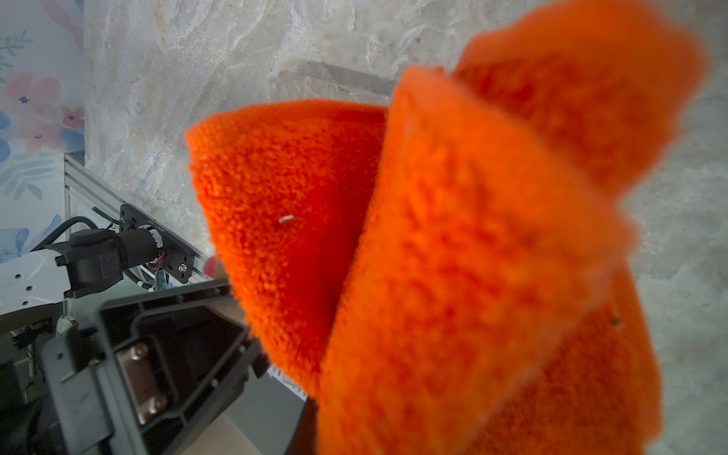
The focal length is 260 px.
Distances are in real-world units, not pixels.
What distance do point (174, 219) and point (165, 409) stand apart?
1.490 ft

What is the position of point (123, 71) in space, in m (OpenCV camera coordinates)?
(-0.399, -0.261, 0.453)

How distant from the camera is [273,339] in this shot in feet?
0.239

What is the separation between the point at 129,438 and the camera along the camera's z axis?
0.309ft

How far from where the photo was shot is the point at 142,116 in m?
0.456

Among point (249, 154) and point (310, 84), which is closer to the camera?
point (249, 154)

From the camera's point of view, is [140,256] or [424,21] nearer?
[424,21]

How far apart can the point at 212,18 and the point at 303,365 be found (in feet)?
1.531

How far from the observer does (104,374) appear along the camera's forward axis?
98 mm

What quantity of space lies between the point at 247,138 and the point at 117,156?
24.28 inches

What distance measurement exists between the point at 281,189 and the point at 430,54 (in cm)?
27.8

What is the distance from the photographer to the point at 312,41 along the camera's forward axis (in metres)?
0.317

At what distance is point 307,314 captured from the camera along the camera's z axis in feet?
0.245

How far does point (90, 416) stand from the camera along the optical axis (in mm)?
95

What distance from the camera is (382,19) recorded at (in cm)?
28.4

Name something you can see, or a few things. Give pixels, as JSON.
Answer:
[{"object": "cloth", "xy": [472, 256]}]

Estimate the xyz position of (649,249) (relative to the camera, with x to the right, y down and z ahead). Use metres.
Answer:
(0.286, 0.019, 0.241)

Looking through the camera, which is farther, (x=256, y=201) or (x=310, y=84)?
(x=310, y=84)
